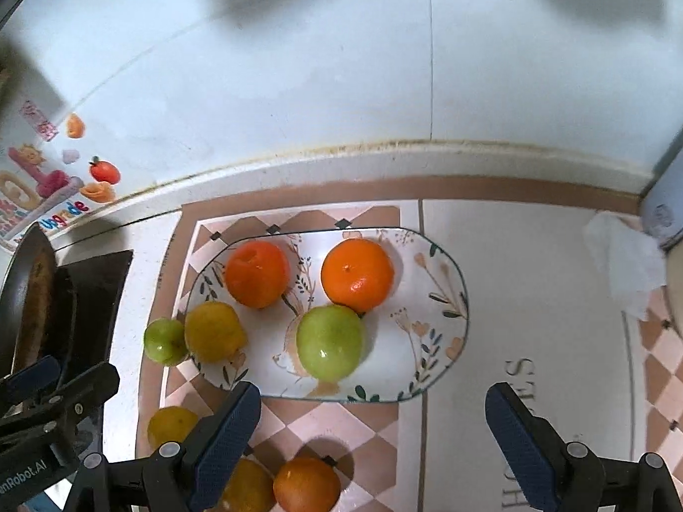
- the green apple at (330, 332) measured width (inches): 2.0
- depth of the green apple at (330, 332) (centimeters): 22.4
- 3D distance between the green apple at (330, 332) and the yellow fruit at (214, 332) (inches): 4.2
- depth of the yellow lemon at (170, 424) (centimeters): 21.9
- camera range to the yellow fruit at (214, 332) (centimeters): 24.0
